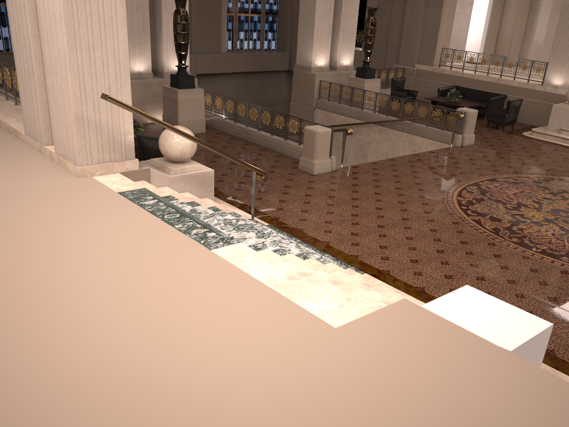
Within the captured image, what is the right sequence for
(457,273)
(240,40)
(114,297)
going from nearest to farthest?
(114,297)
(457,273)
(240,40)

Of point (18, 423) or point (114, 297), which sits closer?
point (18, 423)

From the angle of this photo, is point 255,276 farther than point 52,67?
No

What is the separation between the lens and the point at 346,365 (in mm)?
3519

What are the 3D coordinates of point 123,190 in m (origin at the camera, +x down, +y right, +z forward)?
(-0.24, -1.76, 6.38)

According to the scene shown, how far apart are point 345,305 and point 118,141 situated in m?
3.88

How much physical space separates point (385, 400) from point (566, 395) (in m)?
1.14

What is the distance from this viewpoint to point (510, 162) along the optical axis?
12.6 m

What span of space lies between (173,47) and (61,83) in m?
7.98

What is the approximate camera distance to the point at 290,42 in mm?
24762

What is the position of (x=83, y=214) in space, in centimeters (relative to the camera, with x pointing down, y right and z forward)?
(2, -194, 565)

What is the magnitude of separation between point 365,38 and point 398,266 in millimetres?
10655

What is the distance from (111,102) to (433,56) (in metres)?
15.6

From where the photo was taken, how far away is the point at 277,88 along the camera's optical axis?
2553 centimetres

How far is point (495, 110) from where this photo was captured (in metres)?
15.8

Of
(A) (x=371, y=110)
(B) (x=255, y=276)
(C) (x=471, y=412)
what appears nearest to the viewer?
(C) (x=471, y=412)

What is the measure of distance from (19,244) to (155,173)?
102 inches

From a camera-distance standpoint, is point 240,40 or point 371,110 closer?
point 371,110

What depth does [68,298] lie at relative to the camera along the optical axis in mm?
4125

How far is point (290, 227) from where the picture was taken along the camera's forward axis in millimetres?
8278

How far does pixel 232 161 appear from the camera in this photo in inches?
444

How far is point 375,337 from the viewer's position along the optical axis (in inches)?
151

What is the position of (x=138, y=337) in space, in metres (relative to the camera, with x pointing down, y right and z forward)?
(0.80, -0.95, 3.70)
